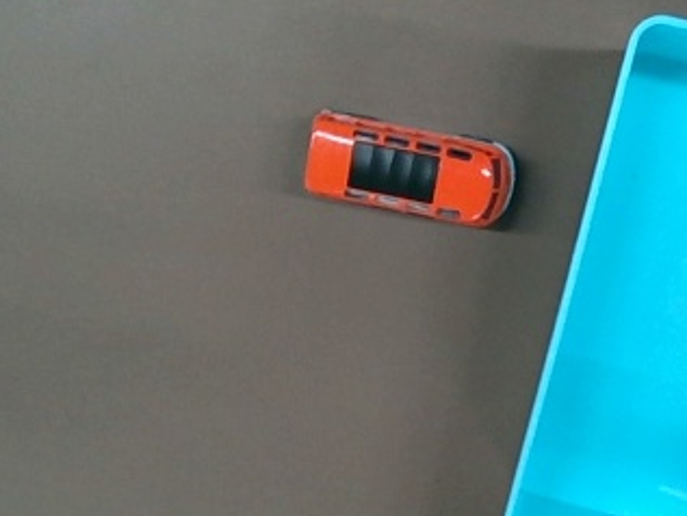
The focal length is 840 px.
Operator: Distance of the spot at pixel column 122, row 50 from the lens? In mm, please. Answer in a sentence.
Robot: The distance from the camera to the spot at pixel column 122, row 50 comes out to 559 millimeters.
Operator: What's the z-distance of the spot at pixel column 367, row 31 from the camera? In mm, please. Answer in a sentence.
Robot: The camera is separated from the spot at pixel column 367, row 31 by 525 millimeters.
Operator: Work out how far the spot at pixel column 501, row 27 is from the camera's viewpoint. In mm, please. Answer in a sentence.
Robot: The spot at pixel column 501, row 27 has a depth from the camera of 507 millimeters.
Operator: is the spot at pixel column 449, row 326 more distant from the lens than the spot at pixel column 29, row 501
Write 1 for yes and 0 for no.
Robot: 0
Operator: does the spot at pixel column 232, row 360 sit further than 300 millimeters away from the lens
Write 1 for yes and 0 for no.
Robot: 1
